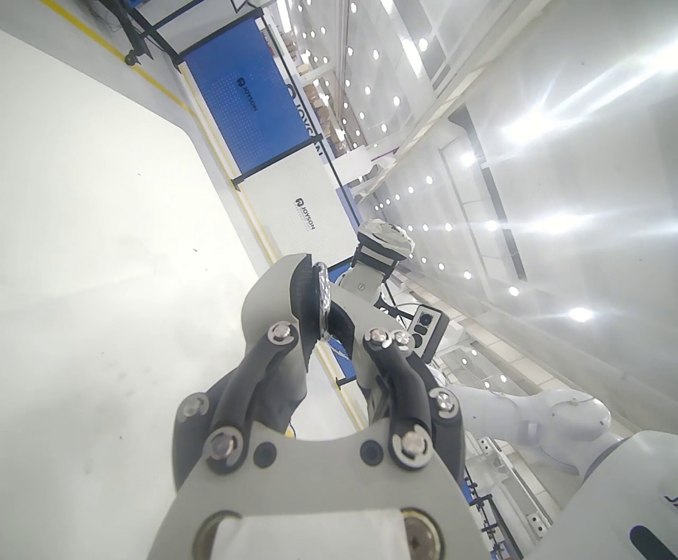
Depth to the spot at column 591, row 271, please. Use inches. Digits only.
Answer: 119.3
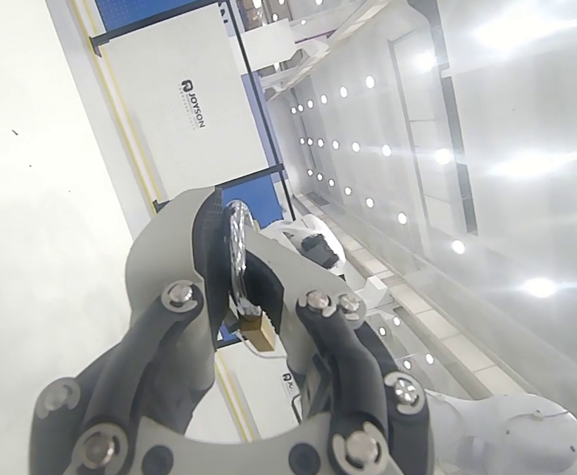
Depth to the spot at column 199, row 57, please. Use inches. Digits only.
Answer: 110.9
